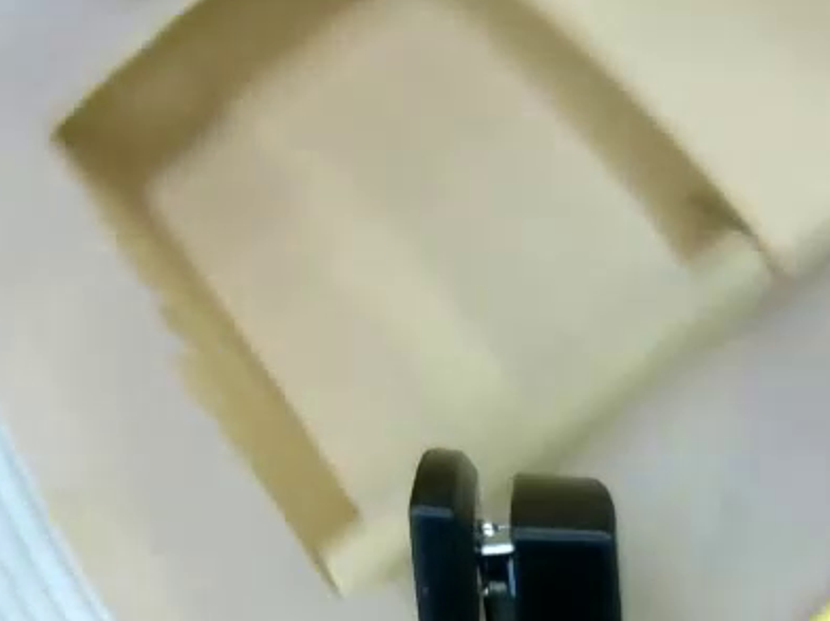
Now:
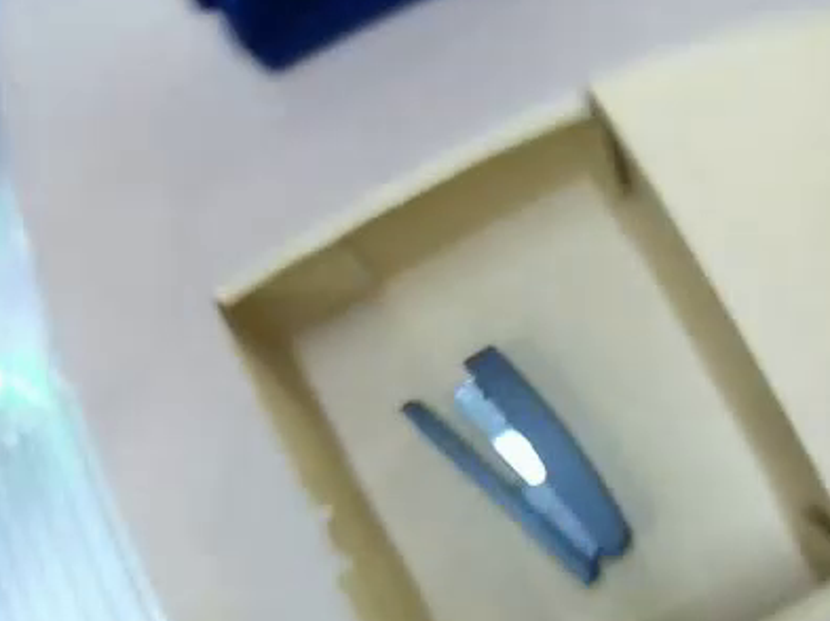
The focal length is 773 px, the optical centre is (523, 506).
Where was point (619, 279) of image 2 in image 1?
[465, 55]
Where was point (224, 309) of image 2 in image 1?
[58, 133]
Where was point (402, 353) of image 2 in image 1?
[249, 166]
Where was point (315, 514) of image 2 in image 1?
[148, 298]
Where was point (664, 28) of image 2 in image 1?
out of view
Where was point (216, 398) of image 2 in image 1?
[73, 254]
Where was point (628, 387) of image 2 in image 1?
[484, 153]
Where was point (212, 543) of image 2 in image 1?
[78, 402]
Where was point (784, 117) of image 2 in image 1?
out of view
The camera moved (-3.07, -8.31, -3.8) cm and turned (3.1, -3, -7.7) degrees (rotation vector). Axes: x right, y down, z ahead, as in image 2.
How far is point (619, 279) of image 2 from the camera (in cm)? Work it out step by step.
In image 1: (465, 55)
Lens distortion: too large to triangulate
Depth ≈ 37.0 cm
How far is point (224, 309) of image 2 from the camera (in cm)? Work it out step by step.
In image 1: (58, 133)
Lens distortion: too large to triangulate
Depth ≈ 30.8 cm
